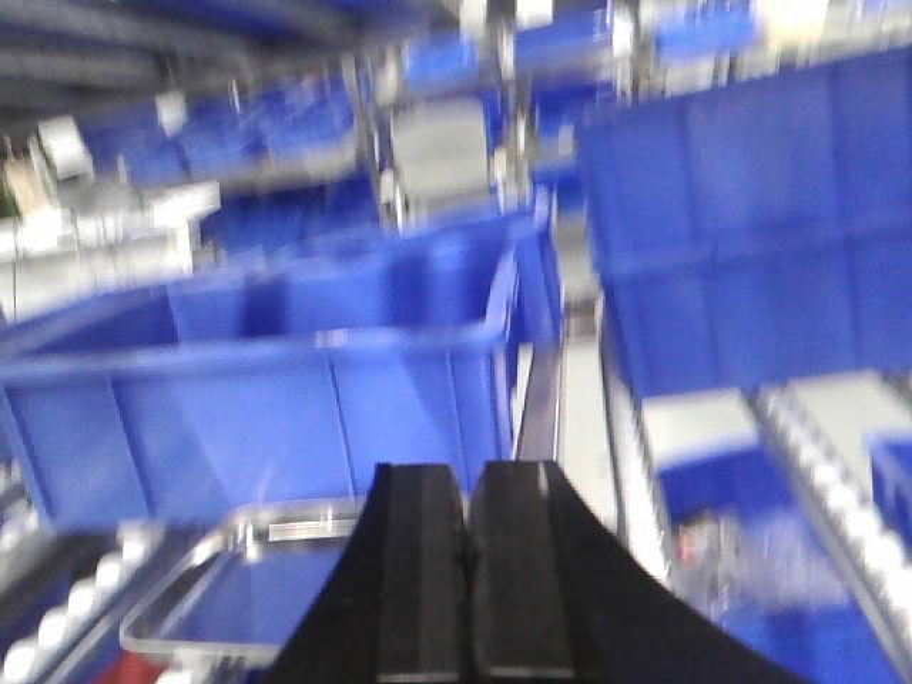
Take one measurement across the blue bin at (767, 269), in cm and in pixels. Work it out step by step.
Actual span ≈ 30.8 cm
Opposite edges: (742, 84), (782, 379)
Span in pixels = √((782 - 742)² + (379 - 84)²) = 298 px
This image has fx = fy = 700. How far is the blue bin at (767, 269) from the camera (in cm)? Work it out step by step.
Distance from the camera = focal length · actual span / span in pixels = 700 · 30.8 / 298 = 72.3 cm
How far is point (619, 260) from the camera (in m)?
0.740
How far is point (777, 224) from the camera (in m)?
0.701
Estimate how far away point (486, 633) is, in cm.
7.9
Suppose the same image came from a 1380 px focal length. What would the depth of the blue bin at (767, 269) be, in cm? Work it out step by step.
Distance from the camera = focal length · actual span / span in pixels = 1380 · 30.8 / 298 = 142.6 cm
